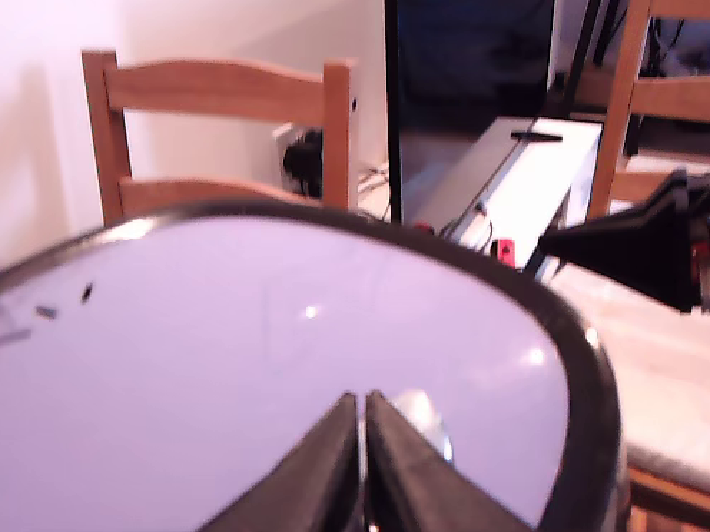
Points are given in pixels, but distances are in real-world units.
(1) What is the distance between point [172, 193] and point [102, 90], measured point to point? No need to be exact. Tell me briefly.
Solution: Somewhere around 0.14 meters.
(2) I want to know how far point [334, 494] is from point [199, 106]. No need to be exact. Answer in a sentence.
Solution: The distance is about 0.65 meters.
(3) Please verify whether the lens is less than 0.41 meters from point [105, 145]. Yes or no?
Solution: no
(4) How far back from the lens is point [676, 273]? No need to be exact. Answer in a sentence.
Solution: It's roughly 0.34 meters from the lens.
